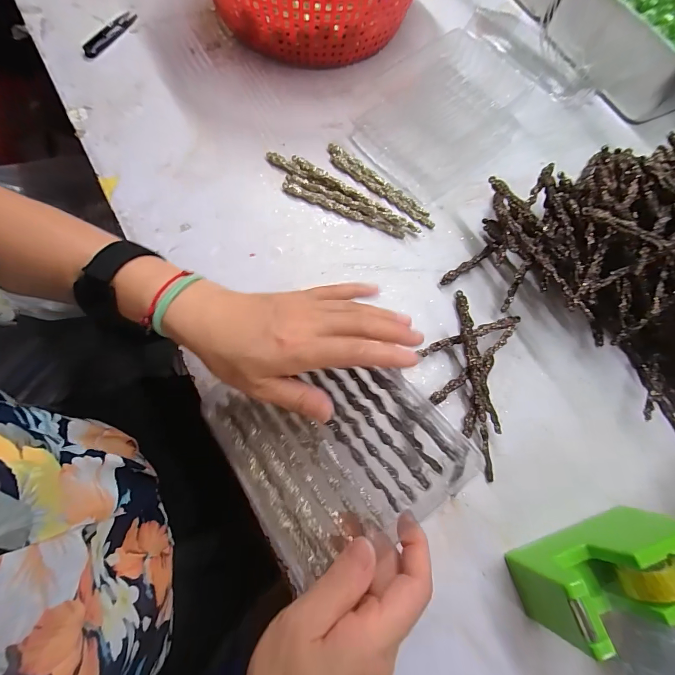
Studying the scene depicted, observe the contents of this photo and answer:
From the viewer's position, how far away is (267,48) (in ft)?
1.529

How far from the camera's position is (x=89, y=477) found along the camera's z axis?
0.225 m

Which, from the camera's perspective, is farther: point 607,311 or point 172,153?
point 172,153

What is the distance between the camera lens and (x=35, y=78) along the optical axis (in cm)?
72.2

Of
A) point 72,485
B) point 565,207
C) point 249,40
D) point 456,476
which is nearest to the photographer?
point 72,485

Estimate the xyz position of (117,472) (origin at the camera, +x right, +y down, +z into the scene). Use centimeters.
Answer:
(-16.9, 10.4, 27.0)

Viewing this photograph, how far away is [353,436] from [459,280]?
232 mm

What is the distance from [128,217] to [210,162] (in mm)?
119

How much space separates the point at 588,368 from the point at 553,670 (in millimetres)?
272

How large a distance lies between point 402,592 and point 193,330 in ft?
0.683

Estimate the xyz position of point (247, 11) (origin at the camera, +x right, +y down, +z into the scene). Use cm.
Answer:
(-10.9, -39.6, 42.6)

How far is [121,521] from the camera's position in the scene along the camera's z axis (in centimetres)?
25.6

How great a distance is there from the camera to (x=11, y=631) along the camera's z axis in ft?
0.515

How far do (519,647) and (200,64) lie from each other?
743 mm

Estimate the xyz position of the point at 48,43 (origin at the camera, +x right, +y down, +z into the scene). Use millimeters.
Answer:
(-386, -393, 468)

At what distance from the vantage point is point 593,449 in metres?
0.342

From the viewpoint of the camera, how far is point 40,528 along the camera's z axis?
0.179 metres

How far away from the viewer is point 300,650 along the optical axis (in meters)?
0.181

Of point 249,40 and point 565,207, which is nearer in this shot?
point 565,207

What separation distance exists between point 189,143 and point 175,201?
0.296 ft

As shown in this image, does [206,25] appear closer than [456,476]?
No

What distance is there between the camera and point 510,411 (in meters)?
0.355

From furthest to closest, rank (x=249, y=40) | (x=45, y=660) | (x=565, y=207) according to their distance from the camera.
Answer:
(x=249, y=40)
(x=565, y=207)
(x=45, y=660)
